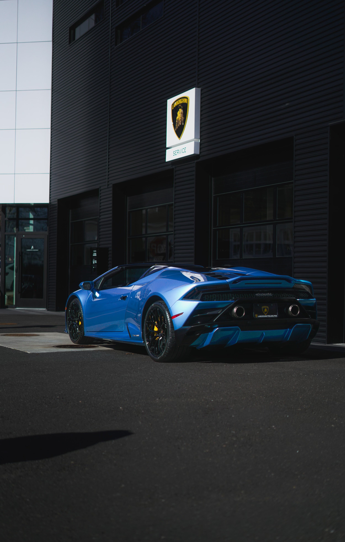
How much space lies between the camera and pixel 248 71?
43.0 ft

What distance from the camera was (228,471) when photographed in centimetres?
325

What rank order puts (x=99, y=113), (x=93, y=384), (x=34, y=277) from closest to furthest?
(x=93, y=384) → (x=99, y=113) → (x=34, y=277)

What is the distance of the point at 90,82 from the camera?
2002cm

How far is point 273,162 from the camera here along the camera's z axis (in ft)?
42.9

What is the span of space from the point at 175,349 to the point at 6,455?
12.5 feet

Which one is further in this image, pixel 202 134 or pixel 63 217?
pixel 63 217

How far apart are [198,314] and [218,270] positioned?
1413 mm

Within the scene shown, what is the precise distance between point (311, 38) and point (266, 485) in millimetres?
10283

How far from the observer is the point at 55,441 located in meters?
3.87

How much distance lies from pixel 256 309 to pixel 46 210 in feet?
59.6

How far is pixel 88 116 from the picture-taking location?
65.4 ft

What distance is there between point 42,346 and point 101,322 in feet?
3.96

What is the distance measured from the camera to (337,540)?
2402 mm

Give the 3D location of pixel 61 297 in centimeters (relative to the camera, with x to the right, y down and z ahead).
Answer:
(-411, 100, 2216)

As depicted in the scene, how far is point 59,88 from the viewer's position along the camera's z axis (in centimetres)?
2220

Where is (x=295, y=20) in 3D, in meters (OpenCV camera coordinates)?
(2.43, -4.95, 11.84)

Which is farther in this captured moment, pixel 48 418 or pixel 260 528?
pixel 48 418

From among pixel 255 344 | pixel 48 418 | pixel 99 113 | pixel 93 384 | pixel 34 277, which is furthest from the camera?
pixel 34 277

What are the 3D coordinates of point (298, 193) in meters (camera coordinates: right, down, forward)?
(2.45, -1.50, 11.61)

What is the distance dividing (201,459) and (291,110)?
9694 millimetres

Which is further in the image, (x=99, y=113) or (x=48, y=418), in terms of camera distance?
(x=99, y=113)

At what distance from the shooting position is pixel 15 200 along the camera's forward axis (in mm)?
23219
